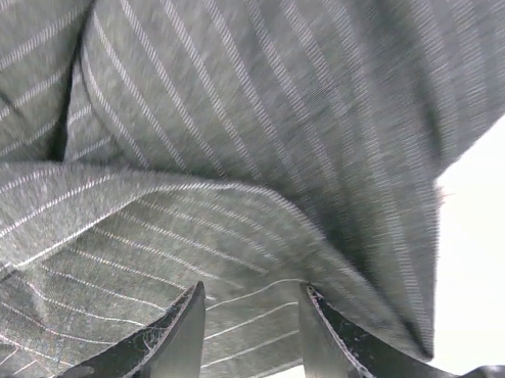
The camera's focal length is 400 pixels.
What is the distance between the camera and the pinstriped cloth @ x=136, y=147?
6 inches.

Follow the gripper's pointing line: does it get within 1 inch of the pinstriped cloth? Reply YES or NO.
NO.

